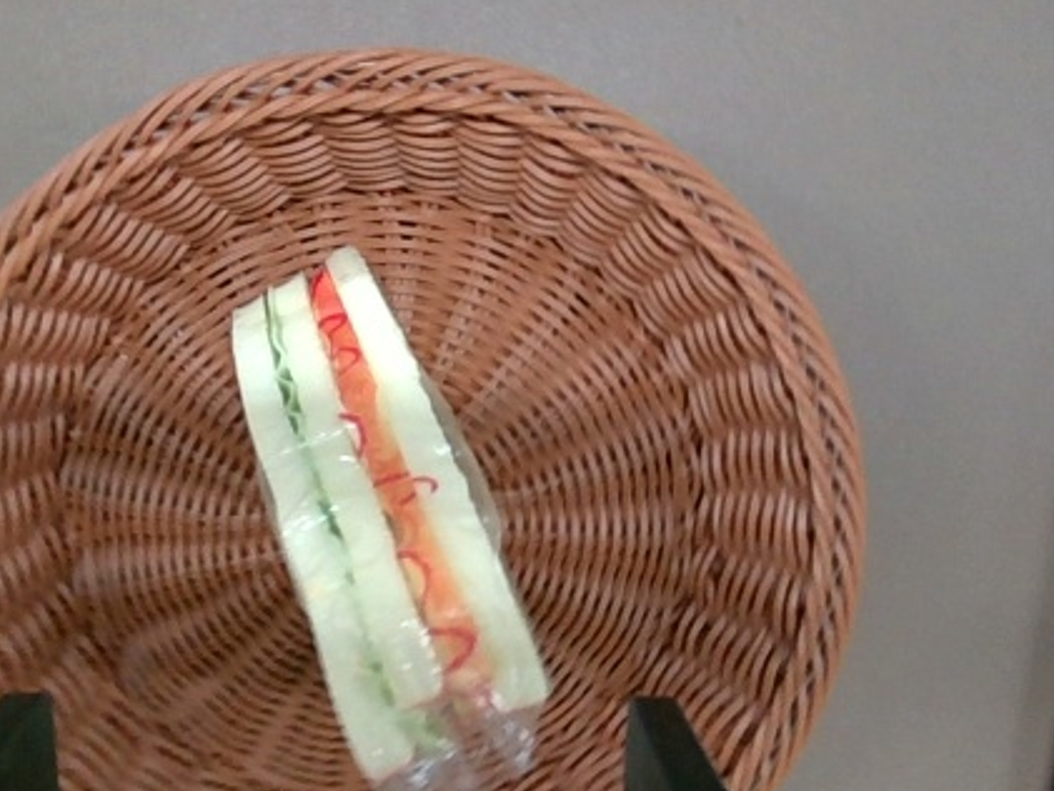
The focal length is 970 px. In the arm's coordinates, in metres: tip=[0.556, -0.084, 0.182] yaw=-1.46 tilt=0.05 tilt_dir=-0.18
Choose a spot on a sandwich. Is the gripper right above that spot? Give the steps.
Sandwich: at (376, 519)
Going straight down, the gripper lands at: (363, 583)
Offset right in the image ~ 0.004 m
Offset up in the image ~ 0.014 m
Image right, in the arm's axes = (cos(yaw), sin(yaw)) = (cos(-1.46), sin(-1.46)) = (0.111, -0.994)
Image up, in the arm's axes = (-sin(yaw), cos(yaw)) = (0.994, 0.111)
Move = offset right * image right + offset up * image up = 0.004 * (0.111, -0.994) + 0.014 * (0.994, 0.111) = (0.014, -0.002) m
Target = tip + move = (0.556, -0.084) + (0.014, -0.002) = (0.570, -0.086) m
Distance to move = sqrt(0.014**2 + (-0.002)**2) = 0.014 m
Lined up (within 0.02 m)? 0.014 < 0.02, so yes
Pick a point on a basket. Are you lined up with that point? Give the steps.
Basket: at (86, 286)
Going straight down, the gripper lands at: (363, 583)
Offset right in the image ~ -0.087 m
Offset up in the image ~ 0.072 m
Image right, in the arm's axes = (cos(yaw), sin(yaw)) = (cos(-1.46), sin(-1.46)) = (0.111, -0.994)
Image up, in the arm's axes = (-sin(yaw), cos(yaw)) = (0.994, 0.111)
Move = offset right * image right + offset up * image up = -0.087 * (0.111, -0.994) + 0.072 * (0.994, 0.111) = (0.062, 0.094) m
Target = tip + move = (0.556, -0.084) + (0.062, 0.094) = (0.618, 0.010) m
Distance to move = sqrt(0.062**2 + 0.094**2) = 0.113 m
Lined up (within 0.02 m)? 0.113 >= 0.02, so no
